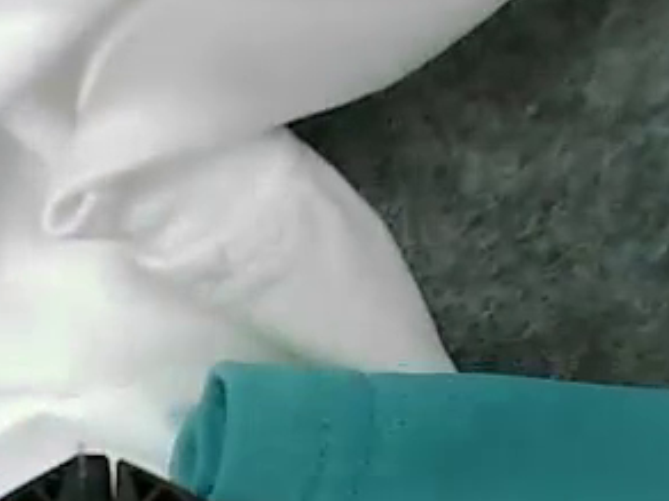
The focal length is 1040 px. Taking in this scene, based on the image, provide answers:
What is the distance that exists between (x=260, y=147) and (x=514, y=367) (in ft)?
0.166

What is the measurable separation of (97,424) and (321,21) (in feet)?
0.210

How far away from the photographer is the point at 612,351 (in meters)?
0.161

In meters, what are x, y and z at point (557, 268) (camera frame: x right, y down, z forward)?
(0.031, 0.003, 0.157)

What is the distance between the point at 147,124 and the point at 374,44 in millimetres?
32

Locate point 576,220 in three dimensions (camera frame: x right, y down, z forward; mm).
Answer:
(33, -4, 155)

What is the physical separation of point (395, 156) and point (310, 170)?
0.51 inches

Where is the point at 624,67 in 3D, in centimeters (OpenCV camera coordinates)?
(3.8, -2.5, 15.2)

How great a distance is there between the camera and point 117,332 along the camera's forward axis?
0.470ft

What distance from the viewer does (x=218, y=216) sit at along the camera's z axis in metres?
0.143

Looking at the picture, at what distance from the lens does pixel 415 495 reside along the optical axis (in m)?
0.146

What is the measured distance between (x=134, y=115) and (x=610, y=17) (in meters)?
0.065

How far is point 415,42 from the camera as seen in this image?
0.146 m

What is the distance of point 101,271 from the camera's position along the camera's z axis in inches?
5.67

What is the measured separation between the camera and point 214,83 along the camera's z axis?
0.141 meters

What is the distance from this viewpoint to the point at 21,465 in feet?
0.479

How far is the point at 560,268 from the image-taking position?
15.7 centimetres

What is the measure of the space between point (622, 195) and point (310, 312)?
4.6cm
